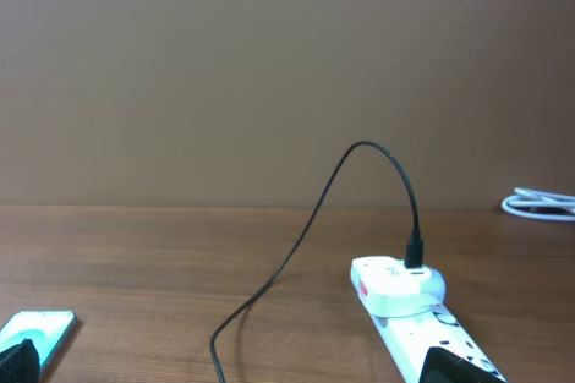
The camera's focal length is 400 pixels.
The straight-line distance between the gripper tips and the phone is 0.352 metres.
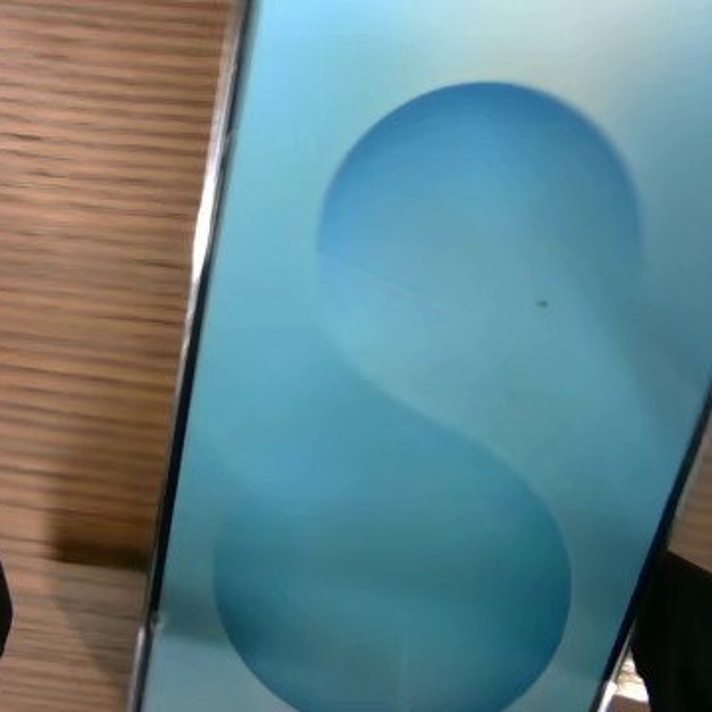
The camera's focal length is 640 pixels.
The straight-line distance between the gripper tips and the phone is 0.064 metres.
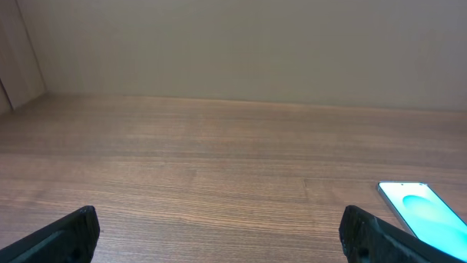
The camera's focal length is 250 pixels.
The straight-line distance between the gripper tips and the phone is 0.334 metres.
